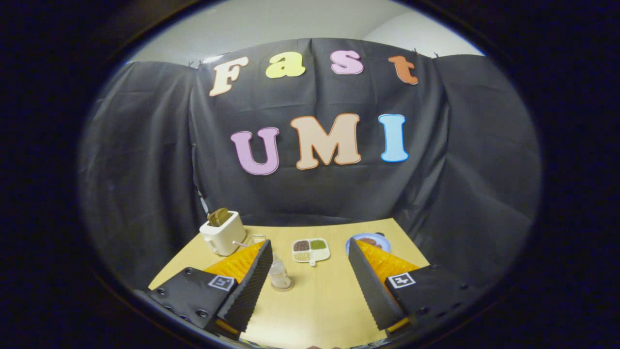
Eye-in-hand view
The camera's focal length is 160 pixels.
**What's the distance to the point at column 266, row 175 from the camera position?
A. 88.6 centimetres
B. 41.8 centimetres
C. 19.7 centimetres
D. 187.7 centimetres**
A

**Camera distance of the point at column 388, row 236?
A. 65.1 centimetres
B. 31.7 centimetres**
A

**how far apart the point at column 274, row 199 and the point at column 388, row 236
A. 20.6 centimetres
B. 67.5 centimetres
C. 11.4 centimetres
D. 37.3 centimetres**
B

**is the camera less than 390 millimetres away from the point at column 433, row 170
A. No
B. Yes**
A

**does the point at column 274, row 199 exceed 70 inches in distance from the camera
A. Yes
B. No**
B

